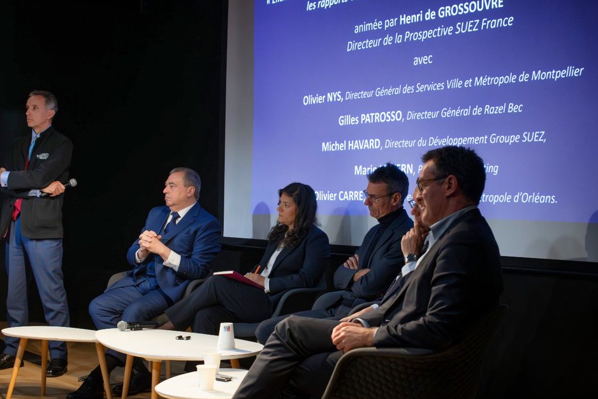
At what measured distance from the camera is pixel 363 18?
15.8ft

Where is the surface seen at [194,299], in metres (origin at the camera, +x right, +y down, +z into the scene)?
(-0.57, 0.55, 4.29)

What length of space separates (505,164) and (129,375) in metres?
2.17

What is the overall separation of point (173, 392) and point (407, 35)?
2.59 metres

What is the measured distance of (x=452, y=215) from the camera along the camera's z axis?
2.67 m

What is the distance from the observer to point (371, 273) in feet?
12.7

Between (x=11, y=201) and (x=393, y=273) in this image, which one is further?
(x=11, y=201)

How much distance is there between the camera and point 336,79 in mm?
4975

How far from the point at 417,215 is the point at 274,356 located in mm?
1048

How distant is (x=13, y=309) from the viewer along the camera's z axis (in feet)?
16.7

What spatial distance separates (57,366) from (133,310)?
72cm

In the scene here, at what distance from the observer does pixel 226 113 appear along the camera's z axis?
580 centimetres

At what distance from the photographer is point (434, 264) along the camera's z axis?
256 centimetres

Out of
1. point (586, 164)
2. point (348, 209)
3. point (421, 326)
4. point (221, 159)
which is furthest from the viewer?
point (221, 159)

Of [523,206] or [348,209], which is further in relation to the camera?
[348,209]

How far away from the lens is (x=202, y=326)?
428 cm

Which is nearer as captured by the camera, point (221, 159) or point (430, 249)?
point (430, 249)

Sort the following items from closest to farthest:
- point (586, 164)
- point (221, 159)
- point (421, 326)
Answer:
1. point (421, 326)
2. point (586, 164)
3. point (221, 159)

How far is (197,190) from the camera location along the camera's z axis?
4.85 m

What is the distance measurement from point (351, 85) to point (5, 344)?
9.74 feet

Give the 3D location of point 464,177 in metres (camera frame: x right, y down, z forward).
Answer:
(0.57, -0.08, 2.70)

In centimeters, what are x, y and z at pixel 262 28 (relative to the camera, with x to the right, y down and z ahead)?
(-25, -120, 553)

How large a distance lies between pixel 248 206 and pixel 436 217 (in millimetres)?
2985
